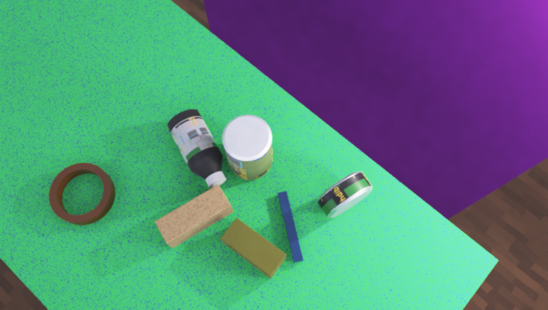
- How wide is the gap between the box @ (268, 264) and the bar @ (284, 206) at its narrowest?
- around 1.0 centimeters
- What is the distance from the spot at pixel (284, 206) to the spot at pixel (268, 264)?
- around 10.2 centimeters
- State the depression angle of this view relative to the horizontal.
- around 71°
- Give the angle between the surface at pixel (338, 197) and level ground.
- around 28°
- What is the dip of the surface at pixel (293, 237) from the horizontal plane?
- around 1°
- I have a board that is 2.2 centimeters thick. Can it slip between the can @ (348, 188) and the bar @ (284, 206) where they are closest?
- yes
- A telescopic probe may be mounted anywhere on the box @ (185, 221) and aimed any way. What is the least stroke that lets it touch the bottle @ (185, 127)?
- around 0.8 centimeters
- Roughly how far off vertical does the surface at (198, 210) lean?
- around 90°
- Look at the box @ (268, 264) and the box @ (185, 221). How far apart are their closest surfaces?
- around 2.0 centimeters
